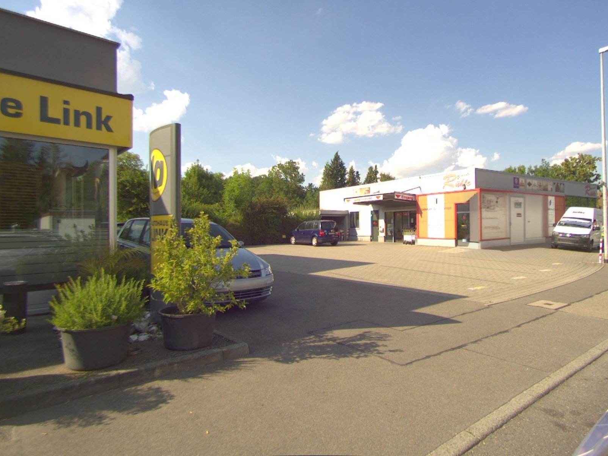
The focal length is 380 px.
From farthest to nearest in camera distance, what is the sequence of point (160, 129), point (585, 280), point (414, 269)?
point (414, 269), point (585, 280), point (160, 129)

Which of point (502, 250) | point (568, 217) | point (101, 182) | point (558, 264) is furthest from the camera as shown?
point (568, 217)

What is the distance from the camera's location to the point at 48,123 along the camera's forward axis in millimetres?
5706

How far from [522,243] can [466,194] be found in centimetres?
504

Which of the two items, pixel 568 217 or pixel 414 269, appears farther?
pixel 568 217

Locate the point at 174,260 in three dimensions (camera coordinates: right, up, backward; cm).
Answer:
(-134, -32, -396)

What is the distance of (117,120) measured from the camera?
6323 mm

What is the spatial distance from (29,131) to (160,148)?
85.6 inches

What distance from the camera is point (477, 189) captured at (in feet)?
67.1

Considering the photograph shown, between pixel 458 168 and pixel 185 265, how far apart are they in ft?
73.9

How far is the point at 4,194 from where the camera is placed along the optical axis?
7825 millimetres

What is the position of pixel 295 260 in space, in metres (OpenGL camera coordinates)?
(-0.34, -1.27, -15.32)

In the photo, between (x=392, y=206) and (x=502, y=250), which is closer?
(x=502, y=250)

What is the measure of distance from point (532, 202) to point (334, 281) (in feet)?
63.1

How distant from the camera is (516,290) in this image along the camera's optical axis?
8.19 meters

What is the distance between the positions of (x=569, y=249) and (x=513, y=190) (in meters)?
4.24

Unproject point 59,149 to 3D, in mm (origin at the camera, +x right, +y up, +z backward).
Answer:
(-4483, 1395, -7087)

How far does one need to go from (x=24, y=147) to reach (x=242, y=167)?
1921 cm

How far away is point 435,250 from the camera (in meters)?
18.4

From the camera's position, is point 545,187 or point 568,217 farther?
point 545,187

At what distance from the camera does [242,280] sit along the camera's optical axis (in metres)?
5.96

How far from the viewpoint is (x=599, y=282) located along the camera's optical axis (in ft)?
30.0

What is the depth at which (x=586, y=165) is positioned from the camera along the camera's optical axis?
56.8 meters
